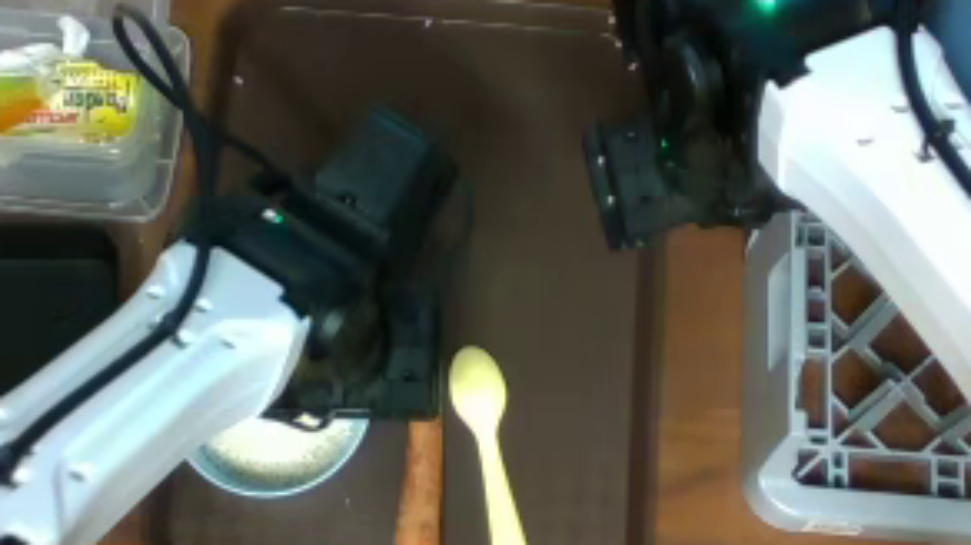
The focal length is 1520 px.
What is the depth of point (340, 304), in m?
0.621
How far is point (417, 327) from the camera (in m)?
0.780
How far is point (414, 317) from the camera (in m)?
0.782
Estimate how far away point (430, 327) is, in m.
0.778
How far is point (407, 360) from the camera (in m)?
0.777
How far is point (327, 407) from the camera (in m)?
0.779
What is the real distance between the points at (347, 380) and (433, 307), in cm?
7.2
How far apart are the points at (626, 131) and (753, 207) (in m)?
0.072
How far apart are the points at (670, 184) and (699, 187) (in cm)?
3.2
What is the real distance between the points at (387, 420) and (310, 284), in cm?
19.9
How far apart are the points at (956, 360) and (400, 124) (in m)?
0.265
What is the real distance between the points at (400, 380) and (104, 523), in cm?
27.8
